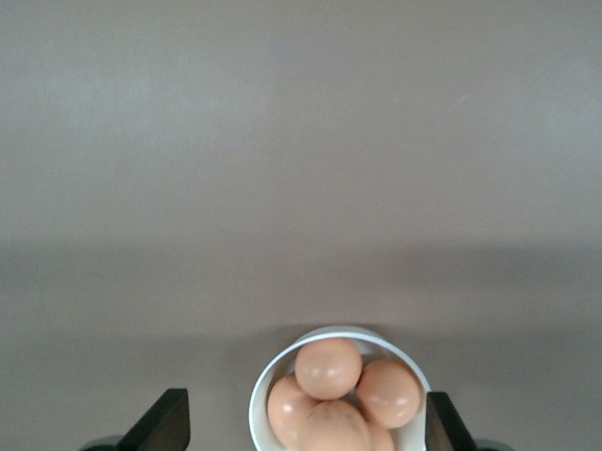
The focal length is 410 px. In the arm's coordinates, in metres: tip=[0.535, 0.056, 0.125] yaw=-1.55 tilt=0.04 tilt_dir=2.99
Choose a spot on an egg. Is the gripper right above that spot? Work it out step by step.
Egg: at (328, 367)
Going straight down, the gripper lands at: (321, 308)
Gap right in the image ≈ 0.006 m
Gap up in the image ≈ -0.022 m
Image right, in the arm's axes = (cos(yaw), sin(yaw)) = (cos(-1.55), sin(-1.55)) = (0.021, -1.000)
Image up, in the arm's axes = (-sin(yaw), cos(yaw)) = (1.000, 0.021)
Move = gap right × image right + gap up × image up = 0.006 × (0.021, -1.000) + (-0.022) × (1.000, 0.021) = (-0.022, -0.006) m
Target = tip + move = (0.535, 0.056) + (-0.022, -0.006) = (0.513, 0.050) m
Distance to move = √((-0.022)² + (-0.006)²) = 0.023 m
Lined up (within 0.02 m)? 0.023 ≥ 0.02, so no
